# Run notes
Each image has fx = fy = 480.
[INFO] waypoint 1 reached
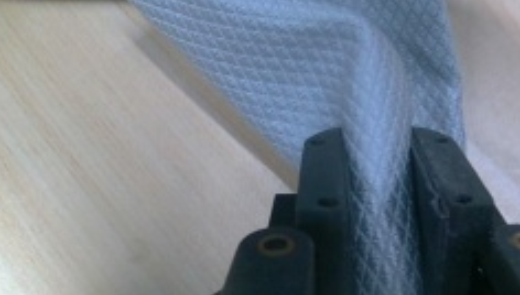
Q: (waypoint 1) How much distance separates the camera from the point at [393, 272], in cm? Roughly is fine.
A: 8 centimeters
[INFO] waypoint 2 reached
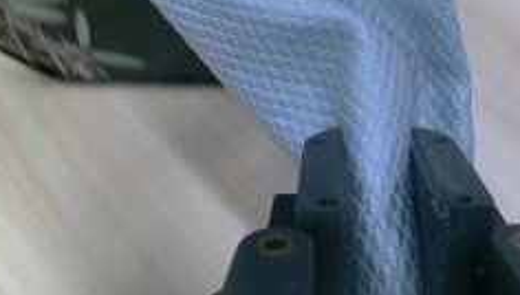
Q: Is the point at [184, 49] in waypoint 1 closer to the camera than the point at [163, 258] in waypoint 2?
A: Yep
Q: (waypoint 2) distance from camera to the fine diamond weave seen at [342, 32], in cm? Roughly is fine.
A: 10 centimeters
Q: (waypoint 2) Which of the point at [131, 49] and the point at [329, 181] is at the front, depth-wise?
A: The point at [329, 181]
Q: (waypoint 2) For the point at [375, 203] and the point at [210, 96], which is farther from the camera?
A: The point at [210, 96]
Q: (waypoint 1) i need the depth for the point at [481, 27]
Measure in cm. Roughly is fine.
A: 13 centimeters
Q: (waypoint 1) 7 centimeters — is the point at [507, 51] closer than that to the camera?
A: Nope
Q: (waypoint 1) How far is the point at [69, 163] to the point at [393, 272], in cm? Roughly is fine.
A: 9 centimeters
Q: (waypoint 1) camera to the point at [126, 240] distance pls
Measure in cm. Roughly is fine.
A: 13 centimeters
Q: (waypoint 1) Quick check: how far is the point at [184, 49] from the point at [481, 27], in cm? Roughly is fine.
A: 8 centimeters
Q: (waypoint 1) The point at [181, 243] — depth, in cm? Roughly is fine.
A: 13 centimeters
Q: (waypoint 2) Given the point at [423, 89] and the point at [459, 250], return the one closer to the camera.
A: The point at [459, 250]
